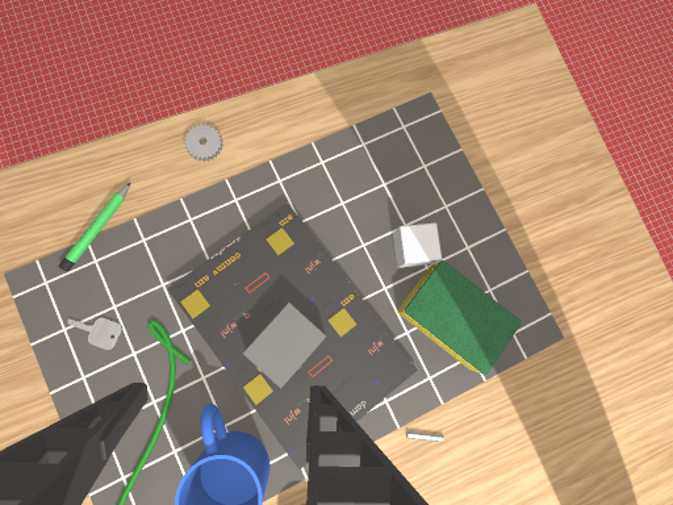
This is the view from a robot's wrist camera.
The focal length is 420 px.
**How big is the gap between the gripper tips and the sponge located at (459, 317)? Measure in millimetres. No need to be exact. Say it as you would aloud.**
three hundred one millimetres

**offset fingertips→the mug located at (225, 474), gripper frame, all three axes
Measure in millimetres. No need to be exact. Say it as you would aloud.**
left: sixty-two millimetres, down: two hundred eighteen millimetres, forward: one hundred ninety-five millimetres

**How far forward must the end effector still travel before its fingertips come level with the driver bit located at (425, 437)? Measure in millimetres. No need to be exact. Say it as you would aloud.**
two hundred seventeen millimetres

